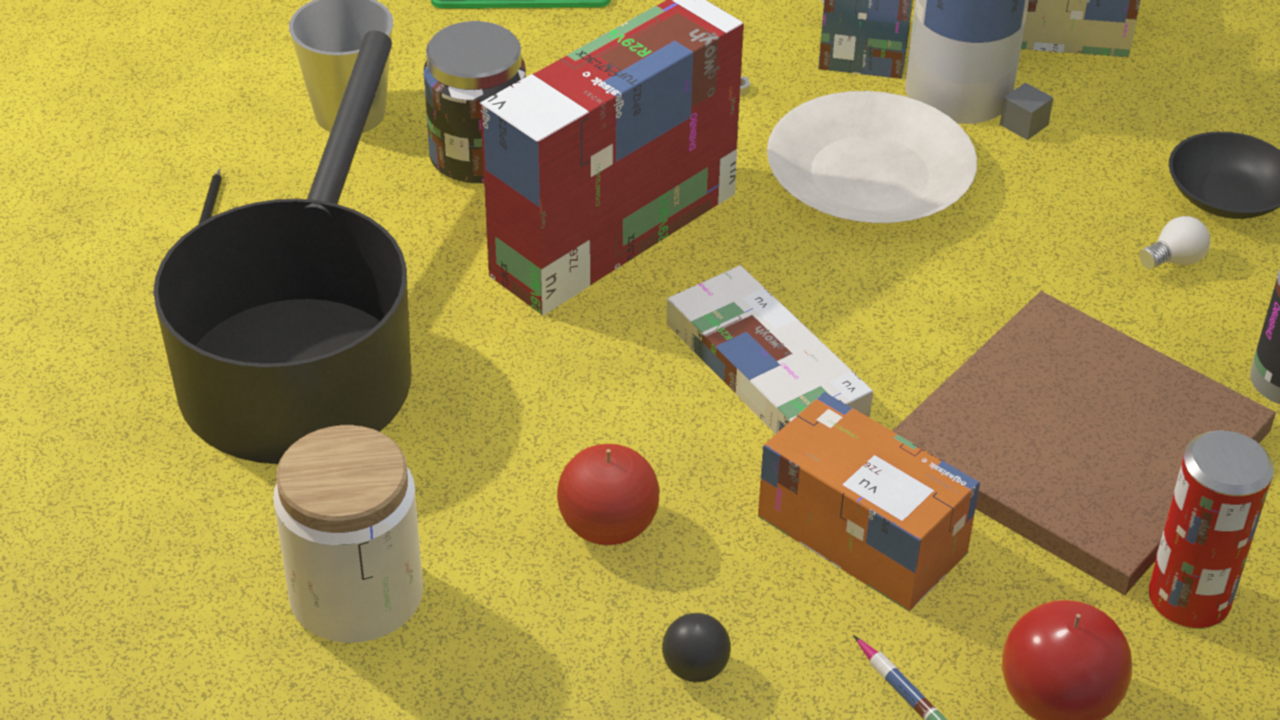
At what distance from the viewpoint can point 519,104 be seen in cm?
150.7

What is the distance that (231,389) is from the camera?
143.5cm

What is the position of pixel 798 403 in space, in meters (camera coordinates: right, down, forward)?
(0.108, 0.030, 1.492)

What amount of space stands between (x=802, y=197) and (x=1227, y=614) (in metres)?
0.466

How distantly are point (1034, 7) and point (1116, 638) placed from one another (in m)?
0.682

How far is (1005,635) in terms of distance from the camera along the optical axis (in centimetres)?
138.3

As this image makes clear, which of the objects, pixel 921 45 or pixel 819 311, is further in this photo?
pixel 921 45

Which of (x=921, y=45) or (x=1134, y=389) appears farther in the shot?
(x=921, y=45)

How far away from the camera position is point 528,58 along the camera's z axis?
1.817 meters

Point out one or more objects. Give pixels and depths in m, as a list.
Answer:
- cup (336, 52): 1.753 m
- bowl (1227, 174): 1.712 m

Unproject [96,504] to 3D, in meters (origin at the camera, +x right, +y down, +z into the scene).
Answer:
(-0.362, 0.096, 1.453)

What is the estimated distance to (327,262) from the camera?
1.568 m

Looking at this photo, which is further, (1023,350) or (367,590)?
(1023,350)

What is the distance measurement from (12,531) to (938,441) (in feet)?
2.029

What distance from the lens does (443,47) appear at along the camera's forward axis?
5.403 feet

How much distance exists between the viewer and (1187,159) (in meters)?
1.708

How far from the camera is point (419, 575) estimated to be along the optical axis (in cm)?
137.6

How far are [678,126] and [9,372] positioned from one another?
1.667 ft
